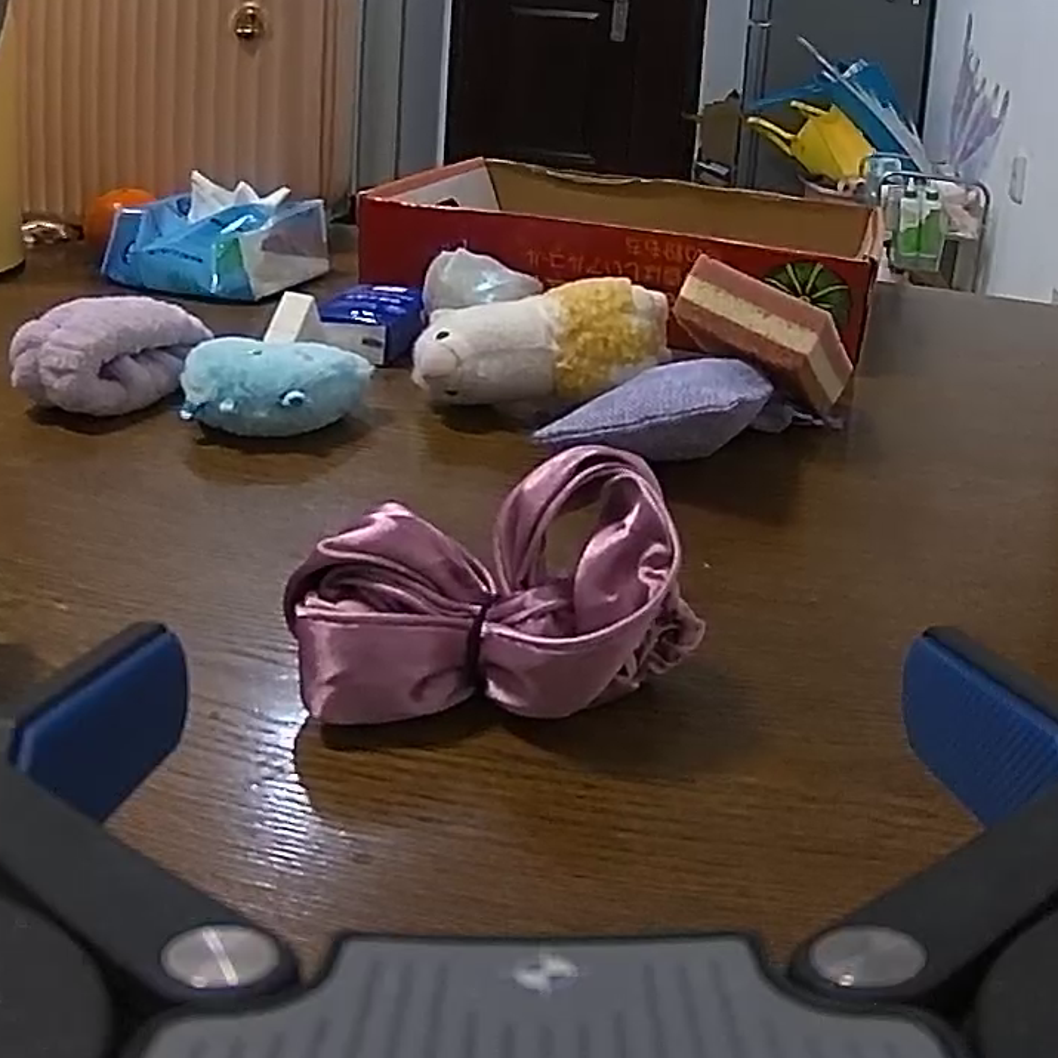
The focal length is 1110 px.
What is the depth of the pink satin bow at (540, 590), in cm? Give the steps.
Physical size ≈ 10.8 cm
Opposite edges: (298, 663), (681, 549)
Size in pixels = √((681 - 298)² + (663 - 549)²) = 400 px
Distance from the camera = focal length × physical size / size in pixels = 1110 × 10.8 / 400 = 30.0 cm
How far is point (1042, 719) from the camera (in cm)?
9.9
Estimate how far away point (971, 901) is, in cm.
6.2
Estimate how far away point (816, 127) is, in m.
2.863
